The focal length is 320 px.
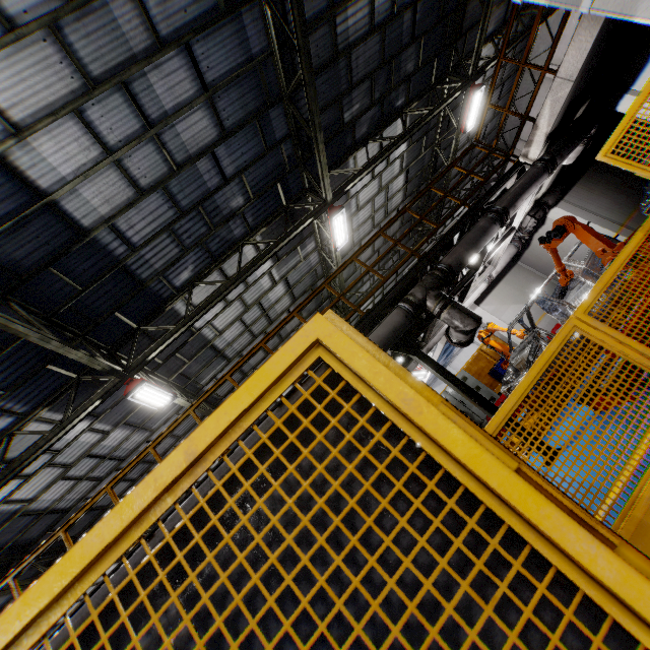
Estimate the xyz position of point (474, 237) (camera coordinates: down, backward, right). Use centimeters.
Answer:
(-188, -694, 320)

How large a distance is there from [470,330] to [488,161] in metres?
20.7

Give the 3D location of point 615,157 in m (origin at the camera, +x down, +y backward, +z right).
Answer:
(-1.81, -3.52, 3.15)

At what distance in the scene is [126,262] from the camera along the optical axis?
7.77m

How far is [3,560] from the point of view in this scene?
35.0 feet

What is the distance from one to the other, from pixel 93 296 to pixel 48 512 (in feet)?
28.2

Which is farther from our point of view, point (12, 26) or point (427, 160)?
point (427, 160)

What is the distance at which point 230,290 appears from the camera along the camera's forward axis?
9234mm

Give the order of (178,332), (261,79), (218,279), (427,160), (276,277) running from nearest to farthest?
1. (261,79)
2. (178,332)
3. (218,279)
4. (276,277)
5. (427,160)

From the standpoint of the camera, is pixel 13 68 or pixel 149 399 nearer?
pixel 13 68

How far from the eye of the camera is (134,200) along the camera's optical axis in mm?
7023

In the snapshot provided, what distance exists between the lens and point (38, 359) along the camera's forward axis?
7.62m

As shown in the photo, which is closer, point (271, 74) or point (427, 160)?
point (271, 74)

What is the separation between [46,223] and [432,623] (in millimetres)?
8193

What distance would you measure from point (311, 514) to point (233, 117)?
29.0 feet

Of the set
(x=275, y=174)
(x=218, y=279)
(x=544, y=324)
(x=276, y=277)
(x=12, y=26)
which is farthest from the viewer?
(x=544, y=324)

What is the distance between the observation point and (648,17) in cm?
518

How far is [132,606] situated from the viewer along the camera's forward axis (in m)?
0.70

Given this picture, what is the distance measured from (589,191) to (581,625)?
16308 millimetres

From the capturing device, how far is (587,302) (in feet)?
9.52

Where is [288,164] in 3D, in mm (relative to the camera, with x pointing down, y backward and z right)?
(-4736, -9562, -1061)

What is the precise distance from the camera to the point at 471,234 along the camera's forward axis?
23.0 ft

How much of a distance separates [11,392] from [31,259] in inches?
137
